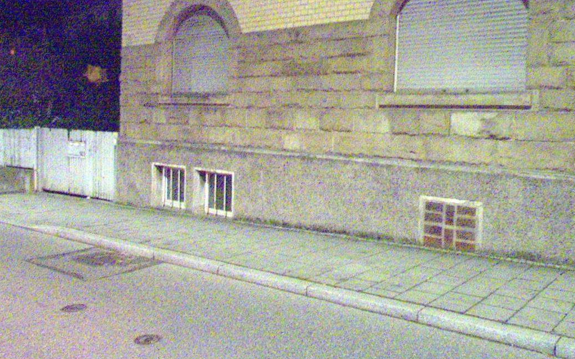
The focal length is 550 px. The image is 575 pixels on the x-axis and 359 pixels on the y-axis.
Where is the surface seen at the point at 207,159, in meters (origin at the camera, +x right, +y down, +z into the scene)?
(-1.33, -0.32, 9.15)

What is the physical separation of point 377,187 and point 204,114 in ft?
11.5

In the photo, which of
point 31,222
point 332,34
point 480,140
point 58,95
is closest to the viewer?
point 480,140

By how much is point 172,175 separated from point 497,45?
6.30 meters

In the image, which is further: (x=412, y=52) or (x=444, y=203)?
(x=412, y=52)

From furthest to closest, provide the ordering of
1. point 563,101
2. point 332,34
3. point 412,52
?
point 332,34 → point 412,52 → point 563,101

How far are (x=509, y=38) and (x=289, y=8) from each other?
3139 mm

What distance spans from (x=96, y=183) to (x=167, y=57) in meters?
3.35

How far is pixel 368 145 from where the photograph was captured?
7179mm

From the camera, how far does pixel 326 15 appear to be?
7.47m

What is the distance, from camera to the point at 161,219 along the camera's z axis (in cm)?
911

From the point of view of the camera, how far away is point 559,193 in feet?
18.6

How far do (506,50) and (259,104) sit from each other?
366 cm

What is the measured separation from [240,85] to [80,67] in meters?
16.3

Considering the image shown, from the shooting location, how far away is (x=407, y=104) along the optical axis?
6.78 m

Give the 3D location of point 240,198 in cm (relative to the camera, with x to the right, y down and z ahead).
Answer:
(-73, 28, 868)

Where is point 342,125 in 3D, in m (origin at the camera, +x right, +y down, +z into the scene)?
(0.74, -0.71, 7.40)

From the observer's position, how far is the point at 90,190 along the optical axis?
11.8 m

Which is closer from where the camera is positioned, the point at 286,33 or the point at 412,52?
the point at 412,52

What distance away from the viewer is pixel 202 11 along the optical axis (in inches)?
372

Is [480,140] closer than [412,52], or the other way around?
[480,140]

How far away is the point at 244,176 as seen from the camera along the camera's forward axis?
28.2ft

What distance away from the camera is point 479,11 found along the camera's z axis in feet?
20.8
